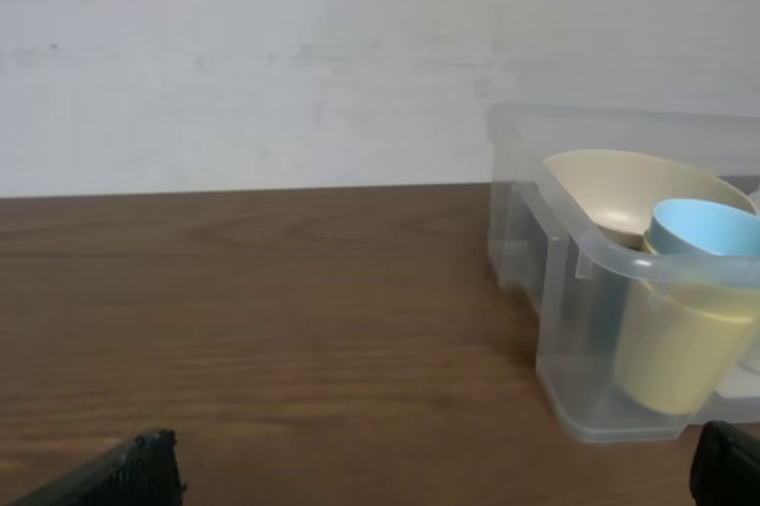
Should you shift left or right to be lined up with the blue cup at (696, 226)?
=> Right
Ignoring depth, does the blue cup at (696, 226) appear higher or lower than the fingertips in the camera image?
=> Higher
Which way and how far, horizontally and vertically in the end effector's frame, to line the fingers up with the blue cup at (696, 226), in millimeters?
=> Right by 159 mm / down by 47 mm
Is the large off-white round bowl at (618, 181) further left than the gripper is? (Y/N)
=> N
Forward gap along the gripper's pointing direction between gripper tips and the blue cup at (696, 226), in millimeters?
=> Approx. 221 mm
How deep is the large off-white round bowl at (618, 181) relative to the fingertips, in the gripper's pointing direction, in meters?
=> Approx. 0.385 m
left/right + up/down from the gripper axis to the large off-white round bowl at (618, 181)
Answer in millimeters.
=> Right by 170 mm / down by 72 mm
